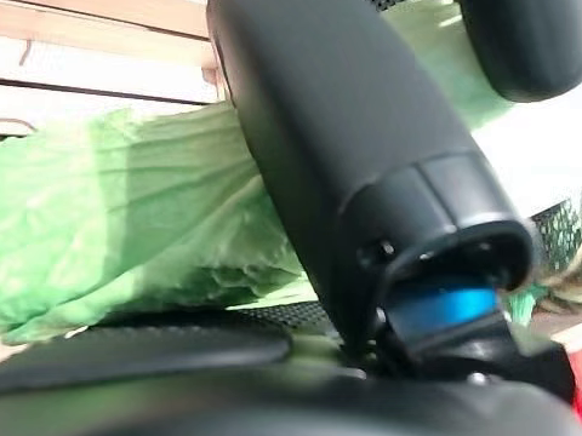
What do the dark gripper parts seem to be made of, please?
Mostly black plastic, it seems.
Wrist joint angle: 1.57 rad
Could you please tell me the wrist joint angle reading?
It is 1.57 rad.
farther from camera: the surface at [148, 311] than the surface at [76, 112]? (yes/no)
No
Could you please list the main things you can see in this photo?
I can see black gripper parts with a bright blue piece, something pale green and wrinkled, a black mesh surface, and a bit of red at the edge.
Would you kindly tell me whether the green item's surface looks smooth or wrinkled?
The green item's surface looks wrinkled.
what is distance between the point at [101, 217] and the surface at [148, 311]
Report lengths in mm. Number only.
26
